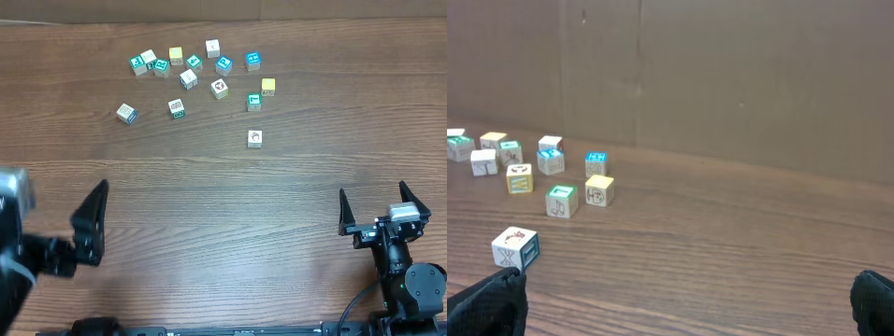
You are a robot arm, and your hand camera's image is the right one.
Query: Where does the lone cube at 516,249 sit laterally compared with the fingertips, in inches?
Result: left 7.0 inches
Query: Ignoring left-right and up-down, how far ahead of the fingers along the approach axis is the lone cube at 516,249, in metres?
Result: 0.178 metres
